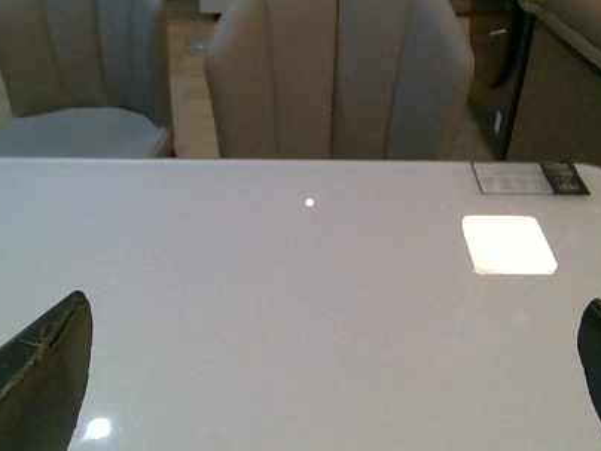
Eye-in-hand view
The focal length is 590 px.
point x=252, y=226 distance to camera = 71.6cm
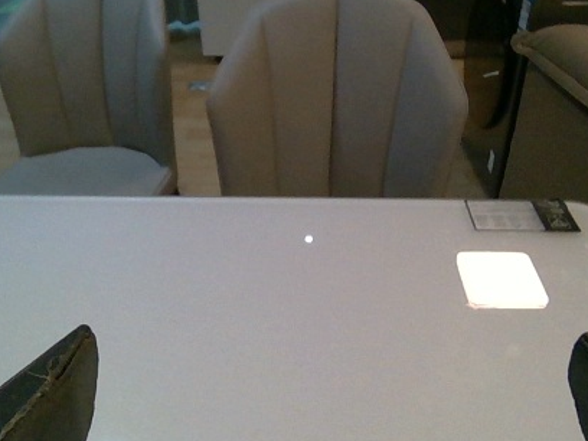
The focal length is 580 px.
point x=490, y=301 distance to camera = 64.9cm
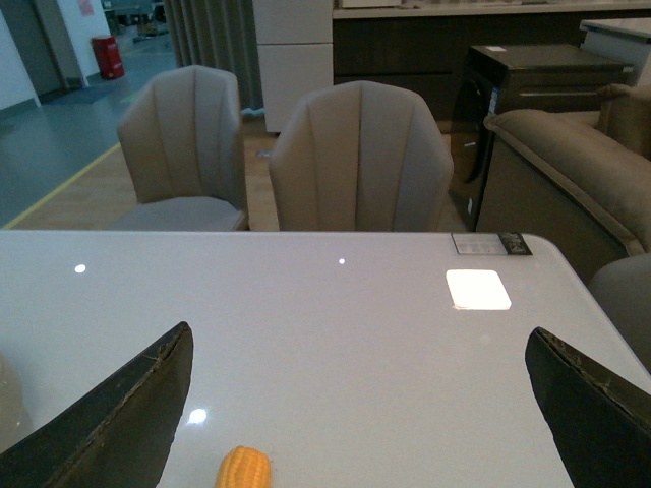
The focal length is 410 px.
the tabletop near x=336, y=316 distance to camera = 62.9cm
